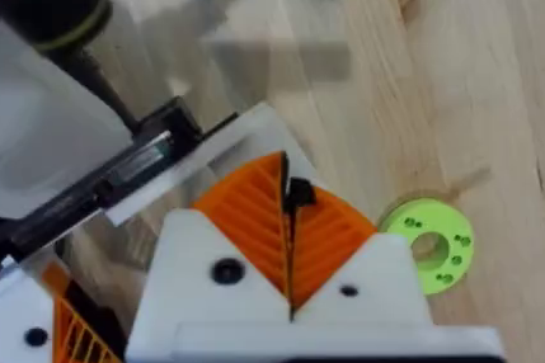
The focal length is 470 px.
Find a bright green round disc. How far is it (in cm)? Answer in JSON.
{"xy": [423, 217], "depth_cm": 40.7}
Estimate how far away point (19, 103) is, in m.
0.135
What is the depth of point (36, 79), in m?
0.133
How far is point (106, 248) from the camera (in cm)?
39.7
